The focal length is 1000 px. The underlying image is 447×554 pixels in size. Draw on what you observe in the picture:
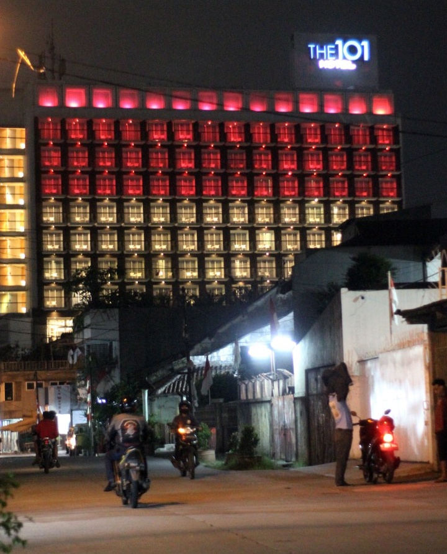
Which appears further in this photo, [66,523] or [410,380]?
[410,380]

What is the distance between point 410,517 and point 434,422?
19.2ft

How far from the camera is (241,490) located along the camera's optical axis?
16.7m

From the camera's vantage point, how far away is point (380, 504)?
1313cm

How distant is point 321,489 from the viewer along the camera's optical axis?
16172mm

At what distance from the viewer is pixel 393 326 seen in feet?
76.6

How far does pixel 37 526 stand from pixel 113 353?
54.0m

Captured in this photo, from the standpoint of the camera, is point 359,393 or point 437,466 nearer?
point 437,466

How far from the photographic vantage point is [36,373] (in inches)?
2872

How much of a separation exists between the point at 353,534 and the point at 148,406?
4074 centimetres

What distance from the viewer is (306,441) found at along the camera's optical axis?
87.0 ft

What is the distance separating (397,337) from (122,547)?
440 inches

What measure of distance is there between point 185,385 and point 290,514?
33165mm

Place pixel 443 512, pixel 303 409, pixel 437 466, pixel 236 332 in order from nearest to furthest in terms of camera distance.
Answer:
pixel 443 512
pixel 437 466
pixel 303 409
pixel 236 332

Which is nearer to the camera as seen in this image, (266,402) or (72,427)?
(266,402)

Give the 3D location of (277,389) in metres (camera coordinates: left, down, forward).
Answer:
(-1.68, 3.51, 31.33)

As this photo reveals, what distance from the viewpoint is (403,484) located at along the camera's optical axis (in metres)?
16.4

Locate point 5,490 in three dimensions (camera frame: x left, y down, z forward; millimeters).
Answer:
(1484, 1448, 6812)

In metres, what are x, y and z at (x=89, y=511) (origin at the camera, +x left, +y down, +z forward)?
(1.89, 3.31, 14.16)

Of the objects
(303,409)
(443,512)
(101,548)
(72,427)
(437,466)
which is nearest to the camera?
(101,548)

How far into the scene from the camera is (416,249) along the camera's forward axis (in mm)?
63875

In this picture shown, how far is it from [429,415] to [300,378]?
34.1 feet

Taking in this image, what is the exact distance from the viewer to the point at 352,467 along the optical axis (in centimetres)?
2000
